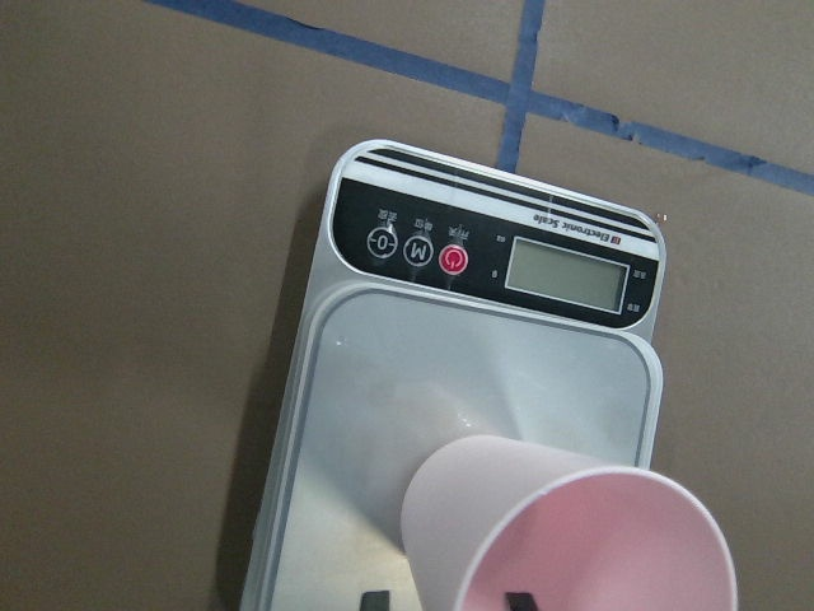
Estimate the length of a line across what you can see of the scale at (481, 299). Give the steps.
Physical size ≈ 14.8 cm
Opposite edges: (290, 370), (652, 448)
Size in pixels = √((652 − 290)² + (448 − 370)²) = 370 px
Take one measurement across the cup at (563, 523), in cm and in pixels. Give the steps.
Physical size ≈ 9.6 cm
Opposite edges: (401, 523), (715, 523)
Size in pixels = 715 − 401 = 314 px
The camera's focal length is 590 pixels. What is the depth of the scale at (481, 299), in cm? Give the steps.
Depth = focal length × physical size ÷ size in pixels = 590 × 14.8 ÷ 370 = 23.6 cm
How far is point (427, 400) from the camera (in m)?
0.22
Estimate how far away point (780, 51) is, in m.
0.29
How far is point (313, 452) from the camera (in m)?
0.21
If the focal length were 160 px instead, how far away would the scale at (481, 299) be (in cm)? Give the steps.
Depth = focal length × physical size ÷ size in pixels = 160 × 14.8 ÷ 370 = 6.4 cm
